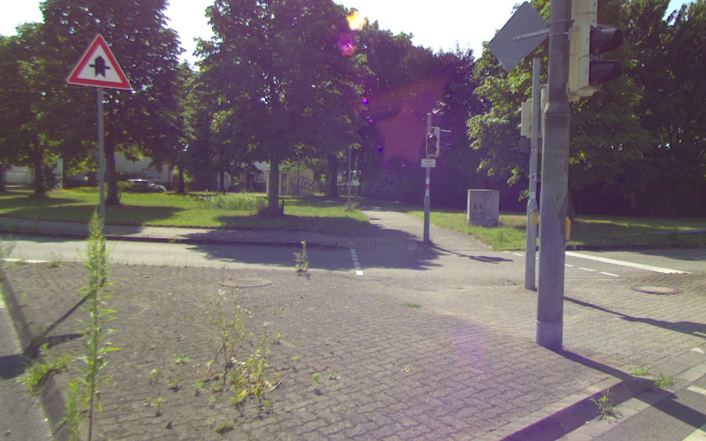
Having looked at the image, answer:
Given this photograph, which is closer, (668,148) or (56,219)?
(56,219)

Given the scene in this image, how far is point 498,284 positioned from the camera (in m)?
8.68

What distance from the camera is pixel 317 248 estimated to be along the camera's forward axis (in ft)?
47.1

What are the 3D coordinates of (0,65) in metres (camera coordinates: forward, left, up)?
(32.80, 20.53, 8.77)

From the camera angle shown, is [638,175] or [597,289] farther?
[638,175]

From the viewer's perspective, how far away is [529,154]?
19066 mm

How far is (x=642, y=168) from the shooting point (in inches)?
1002

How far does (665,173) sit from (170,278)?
83.7ft

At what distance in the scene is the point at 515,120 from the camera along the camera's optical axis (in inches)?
784

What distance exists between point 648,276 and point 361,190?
4388 cm

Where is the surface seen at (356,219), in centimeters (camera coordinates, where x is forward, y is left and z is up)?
(1999, -17, 4)

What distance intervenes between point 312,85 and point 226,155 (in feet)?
16.1

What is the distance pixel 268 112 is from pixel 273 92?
2050mm

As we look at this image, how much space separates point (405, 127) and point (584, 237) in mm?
21237

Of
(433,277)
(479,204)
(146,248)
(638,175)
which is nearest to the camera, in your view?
(433,277)

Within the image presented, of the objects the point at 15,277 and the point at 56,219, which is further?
the point at 56,219

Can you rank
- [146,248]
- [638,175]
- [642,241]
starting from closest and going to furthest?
[146,248], [642,241], [638,175]

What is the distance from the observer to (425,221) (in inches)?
844

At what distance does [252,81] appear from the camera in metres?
19.3

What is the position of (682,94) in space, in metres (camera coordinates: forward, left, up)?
(24.65, -15.99, 5.86)

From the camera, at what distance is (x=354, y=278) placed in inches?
354

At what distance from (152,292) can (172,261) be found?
3.93 metres

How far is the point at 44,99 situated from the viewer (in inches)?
1041
